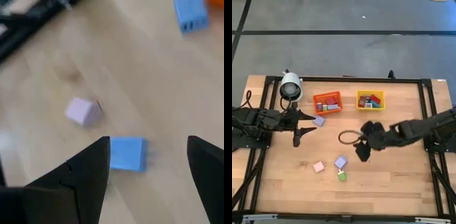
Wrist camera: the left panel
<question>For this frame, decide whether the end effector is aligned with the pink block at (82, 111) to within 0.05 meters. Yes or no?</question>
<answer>no</answer>
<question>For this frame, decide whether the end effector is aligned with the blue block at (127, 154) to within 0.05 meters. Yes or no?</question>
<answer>no</answer>
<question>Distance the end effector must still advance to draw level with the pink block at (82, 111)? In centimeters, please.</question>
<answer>21.6 centimeters</answer>
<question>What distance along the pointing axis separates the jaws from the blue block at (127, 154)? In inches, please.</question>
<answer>5.8 inches</answer>
